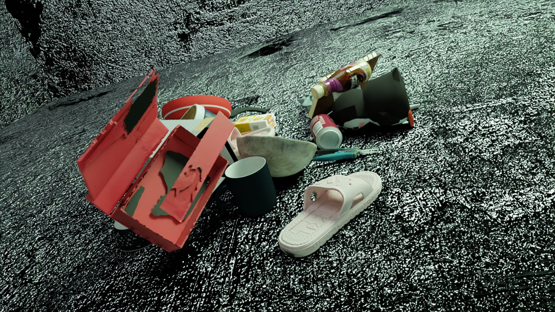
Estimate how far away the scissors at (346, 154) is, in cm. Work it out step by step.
Opposite edges: (314, 157), (379, 151)
Actual size across the view ~ 14.7 cm
Size in the image = sqrt((379 - 314)**2 + (157 - 151)**2) = 65 px
Focal length ~ 400 px
Depth = focal length * actual size / size in the image = 400 * 14.7 / 65 = 90.5 cm
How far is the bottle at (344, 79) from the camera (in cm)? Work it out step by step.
Opposite edges: (312, 95), (370, 66)
Actual size across the view ~ 16.6 cm
Size in the image = sqrt((370 - 312)**2 + (95 - 66)**2) = 65 px
Depth = focal length * actual size / size in the image = 400 * 16.6 / 65 = 102.2 cm
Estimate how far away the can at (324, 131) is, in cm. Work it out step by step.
Opposite edges: (326, 114), (326, 149)
Actual size across the view ~ 8.6 cm
Size in the image = 149 - 114 = 35 px
Depth = focal length * actual size / size in the image = 400 * 8.6 / 35 = 98.3 cm
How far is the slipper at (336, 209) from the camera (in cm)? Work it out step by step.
Opposite edges: (281, 250), (372, 172)
Actual size across the view ~ 21.2 cm
Size in the image = sqrt((372 - 281)**2 + (250 - 172)**2) = 120 px
Depth = focal length * actual size / size in the image = 400 * 21.2 / 120 = 70.7 cm
